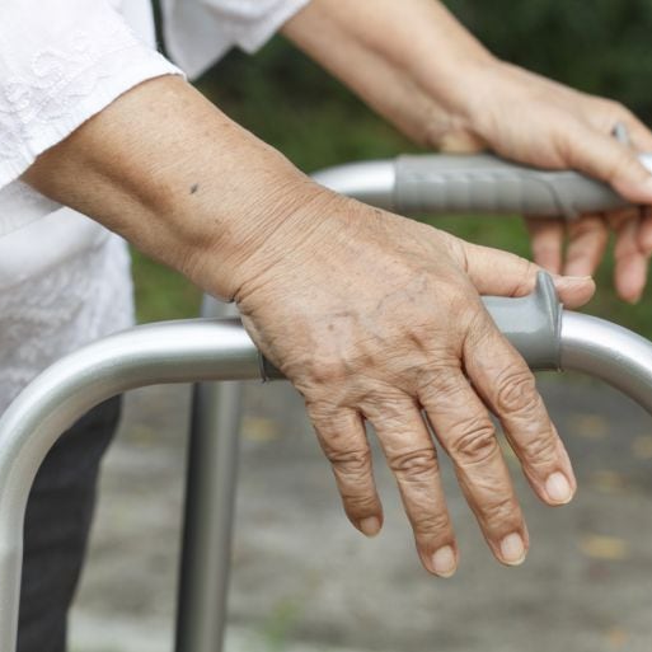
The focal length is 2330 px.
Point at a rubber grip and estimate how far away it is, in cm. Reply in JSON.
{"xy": [514, 326], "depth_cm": 96.5}
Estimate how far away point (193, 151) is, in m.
0.964
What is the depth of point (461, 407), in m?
0.953
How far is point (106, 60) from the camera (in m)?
0.960
